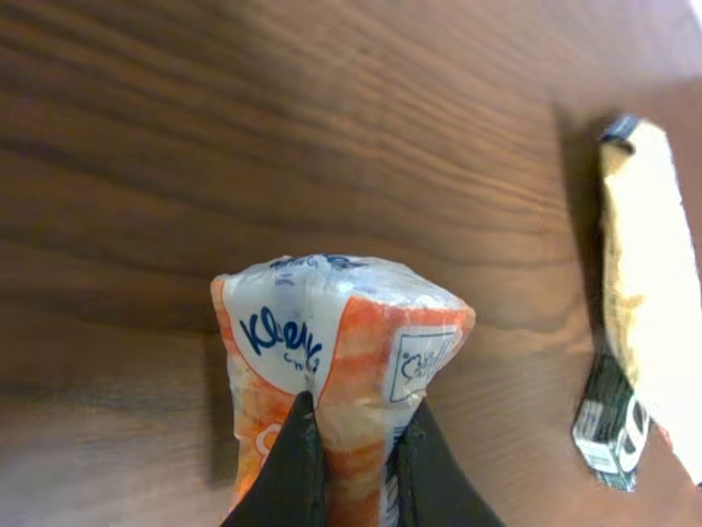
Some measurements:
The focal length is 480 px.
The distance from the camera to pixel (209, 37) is 12.5 centimetres.
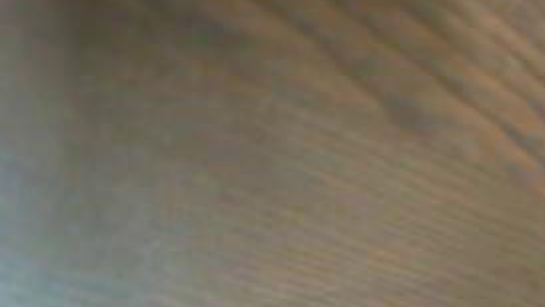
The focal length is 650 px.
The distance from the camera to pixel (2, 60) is 19.1 centimetres.
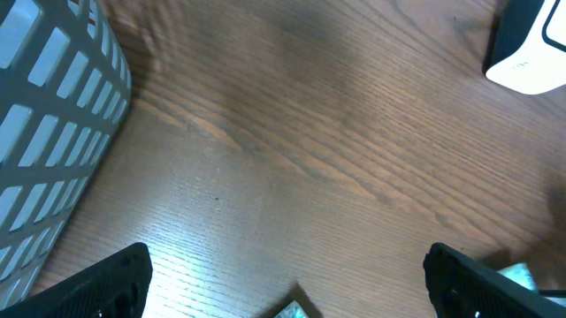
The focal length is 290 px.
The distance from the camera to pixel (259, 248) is 29.6 centimetres.
